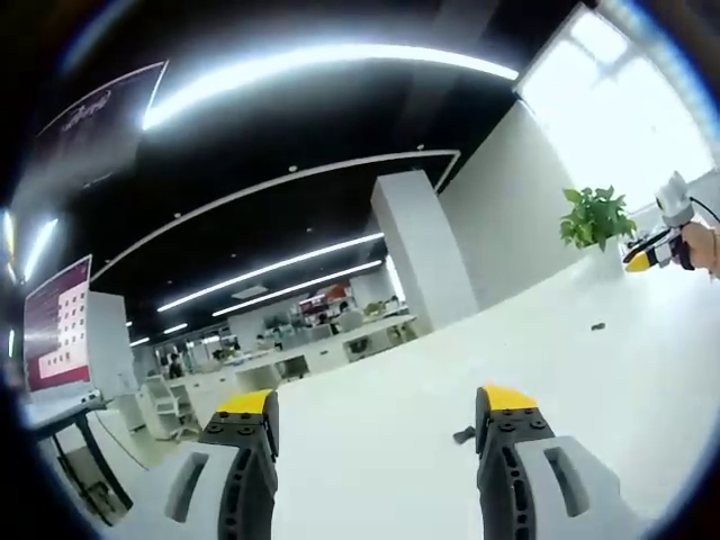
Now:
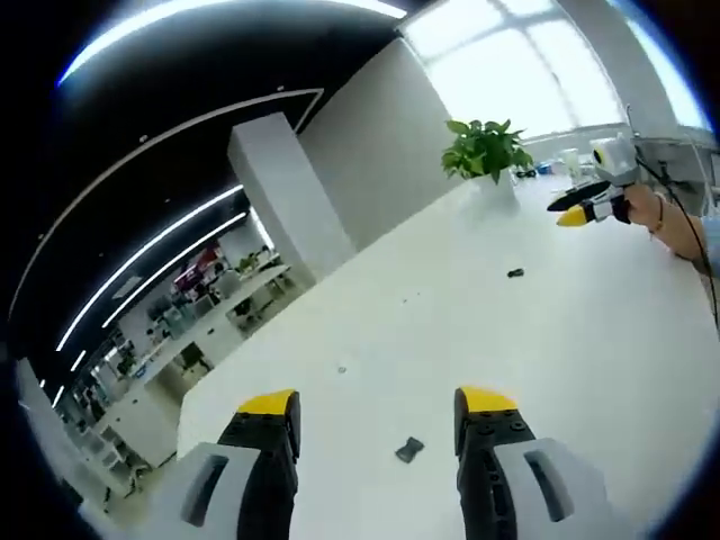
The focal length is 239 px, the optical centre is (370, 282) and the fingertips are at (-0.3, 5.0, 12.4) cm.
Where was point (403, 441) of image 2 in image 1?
[462, 428]
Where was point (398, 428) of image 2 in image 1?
[463, 421]
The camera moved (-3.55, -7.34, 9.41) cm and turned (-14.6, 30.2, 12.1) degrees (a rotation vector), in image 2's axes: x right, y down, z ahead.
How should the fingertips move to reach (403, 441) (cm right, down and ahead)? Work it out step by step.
Same point in image 1: (462, 428)
Lens distortion: noticeable, but triangulation still works here
With the camera's turn undone = (462, 428) rotated by (14.6, -30.2, -12.1) degrees = (347, 341)
Disparity in y = 341 − 441 = -100 px
Pixels from centre = 341 − 282 = 59 px
Depth = (focal length × move down − pixels from centre × move ahead) ÷ disparity = (239 × (-7.34) − 59 × 9.41) ÷ (-100) = (-1754.26 − 555.19) ÷ (-100) = -2309.45 ÷ (-100) = 23.1 cm
Right of the camera ≈ 3.8 cm
Down from the camera ≈ 18.6 cm
From the fingertips = (right, down, depth) − fingertips = (3.8, 18.6, 23.1) − (-0.3, 5.0, 12.4) = (4.1, 13.6, 10.7) cm
Would closing now pinch that exact spot? no
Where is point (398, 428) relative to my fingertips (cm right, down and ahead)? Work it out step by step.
Same point in image 1: (463, 421)
Lens distortion: noticeable, but triangulation still works here
With the camera's turn undone = (463, 421) rotated by (14.6, -30.2, -12.1) degrees = (347, 335)
Disparity in y = 335 − 428 = -93 px
Pixels from centre = 335 − 282 = 53 px
Depth = (focal length × move down − pixels from centre × move ahead) ÷ disparity = (239 × (-7.34) − 53 × 9.41) ÷ (-93) = (-1754.26 − 498.73) ÷ (-93) = -2252.99 ÷ (-93) = 24.2 cm
Right of the camera ≈ 3.4 cm
Down from the camera ≈ 17.2 cm
From the fingertips = (right, down, depth) − fingertips = (3.4, 17.2, 24.2) − (-0.3, 5.0, 12.4) = (3.7, 12.2, 11.8) cm
Would closing now pinch that exact spot? no
